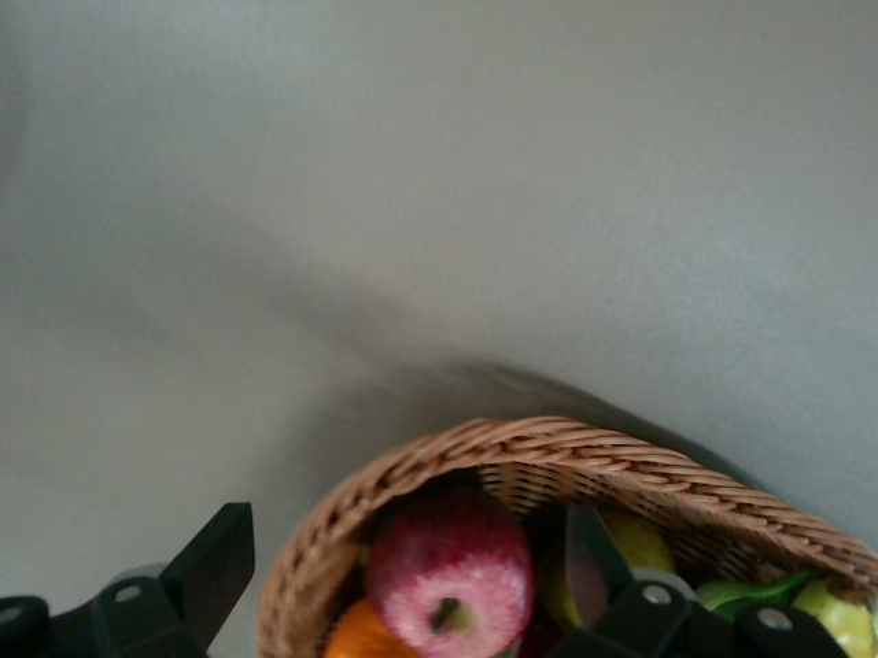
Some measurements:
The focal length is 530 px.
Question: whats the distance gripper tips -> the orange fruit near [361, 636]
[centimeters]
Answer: Distance is 12.4 cm.

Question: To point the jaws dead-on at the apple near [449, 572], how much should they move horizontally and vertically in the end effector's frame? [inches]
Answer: The alignment correction needed for the apple near [449, 572] in the gripper's own frame is 0.5 in to the right and 1.5 in down.

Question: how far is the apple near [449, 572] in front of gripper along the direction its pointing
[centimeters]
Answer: The apple near [449, 572] is 4.5 cm ahead.

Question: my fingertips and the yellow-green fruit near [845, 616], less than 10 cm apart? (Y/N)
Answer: N.

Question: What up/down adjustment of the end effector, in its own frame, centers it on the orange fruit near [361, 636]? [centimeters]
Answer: The gripper's vertical error to the orange fruit near [361, 636], expressed in its own frame, is 8.9 cm down.

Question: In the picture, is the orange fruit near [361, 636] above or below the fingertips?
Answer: The orange fruit near [361, 636] appears below the fingertips in the picture.

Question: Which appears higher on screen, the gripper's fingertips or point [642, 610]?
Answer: In the camera image, the gripper's fingertips appear higher than point [642, 610].

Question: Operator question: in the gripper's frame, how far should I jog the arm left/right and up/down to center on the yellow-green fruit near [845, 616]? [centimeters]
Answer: It's 19.8 cm to the right and 7.6 cm down in the gripper's frame.

